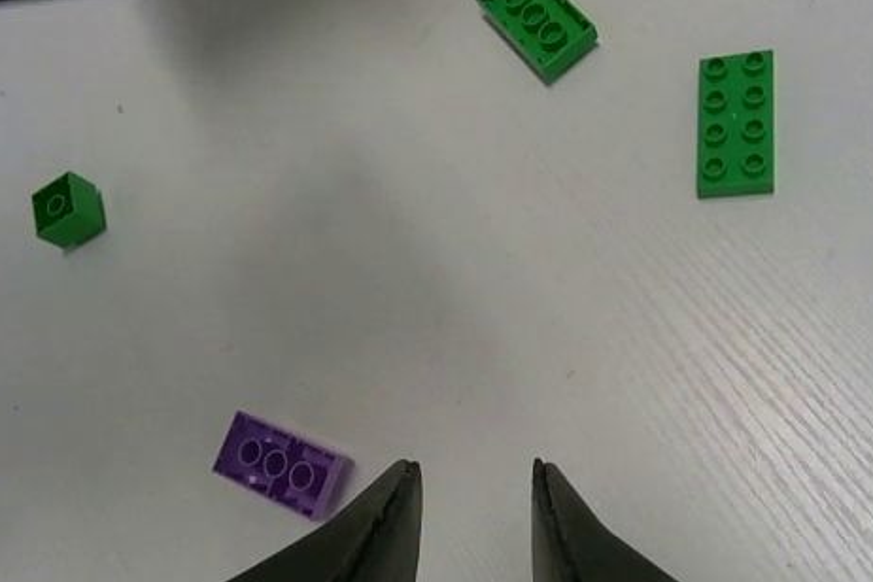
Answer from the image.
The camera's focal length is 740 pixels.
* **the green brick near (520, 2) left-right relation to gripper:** Right.
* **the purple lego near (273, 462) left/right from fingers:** 10.3 cm to the left.
